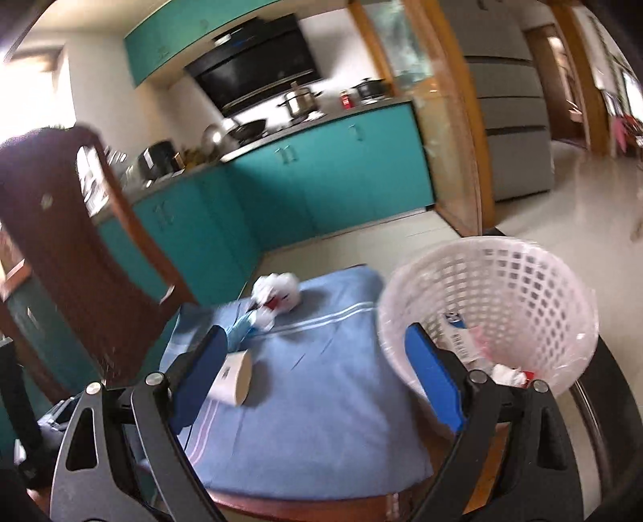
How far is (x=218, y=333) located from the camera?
0.101 meters

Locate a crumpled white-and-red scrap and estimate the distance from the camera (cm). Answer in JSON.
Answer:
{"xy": [508, 374], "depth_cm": 21.2}

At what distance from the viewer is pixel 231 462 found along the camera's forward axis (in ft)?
0.658

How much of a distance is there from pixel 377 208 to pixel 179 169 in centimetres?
130.7

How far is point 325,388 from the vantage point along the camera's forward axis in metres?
0.266

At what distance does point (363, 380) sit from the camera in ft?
0.836

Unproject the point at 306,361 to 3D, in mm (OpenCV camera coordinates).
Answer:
(-16, 136, 314)

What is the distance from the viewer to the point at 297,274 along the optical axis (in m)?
1.443

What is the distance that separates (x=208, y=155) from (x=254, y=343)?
171.1cm

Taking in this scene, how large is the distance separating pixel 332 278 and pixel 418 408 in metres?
0.273

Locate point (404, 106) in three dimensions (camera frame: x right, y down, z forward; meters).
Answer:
(0.527, -0.943, 1.234)

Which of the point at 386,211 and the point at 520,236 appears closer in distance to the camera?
the point at 520,236

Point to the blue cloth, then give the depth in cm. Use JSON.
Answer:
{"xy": [322, 394], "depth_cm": 26.1}

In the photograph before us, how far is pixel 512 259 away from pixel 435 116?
106.6 centimetres

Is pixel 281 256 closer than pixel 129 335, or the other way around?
pixel 129 335

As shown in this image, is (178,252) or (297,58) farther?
(297,58)

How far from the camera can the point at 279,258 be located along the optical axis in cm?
170.7

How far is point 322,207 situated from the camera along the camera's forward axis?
5.260 ft

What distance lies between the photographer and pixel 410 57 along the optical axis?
96.6 centimetres
